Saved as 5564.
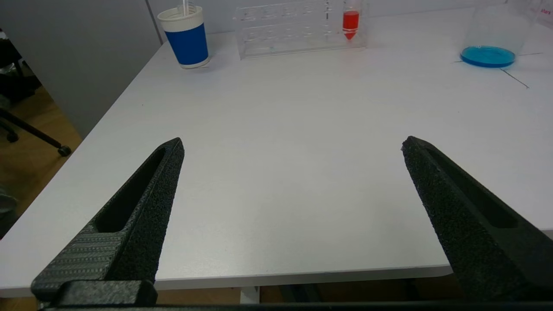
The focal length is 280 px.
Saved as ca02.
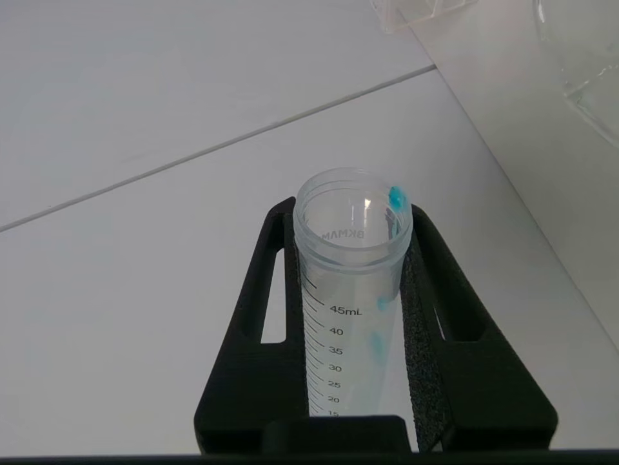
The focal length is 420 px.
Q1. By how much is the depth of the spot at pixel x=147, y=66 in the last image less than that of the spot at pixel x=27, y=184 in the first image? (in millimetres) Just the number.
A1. 1082

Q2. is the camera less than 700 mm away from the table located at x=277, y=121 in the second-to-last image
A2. Yes

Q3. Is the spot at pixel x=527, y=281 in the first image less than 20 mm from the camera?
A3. No

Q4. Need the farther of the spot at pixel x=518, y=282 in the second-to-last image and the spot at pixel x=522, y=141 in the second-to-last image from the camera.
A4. spot at pixel x=522, y=141 in the second-to-last image

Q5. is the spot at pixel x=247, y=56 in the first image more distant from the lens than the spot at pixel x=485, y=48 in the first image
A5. Yes

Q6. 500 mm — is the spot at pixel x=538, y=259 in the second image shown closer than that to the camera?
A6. Yes

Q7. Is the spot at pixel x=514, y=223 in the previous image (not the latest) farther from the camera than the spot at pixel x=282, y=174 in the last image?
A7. No

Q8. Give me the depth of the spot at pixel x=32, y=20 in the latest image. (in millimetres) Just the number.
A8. 508

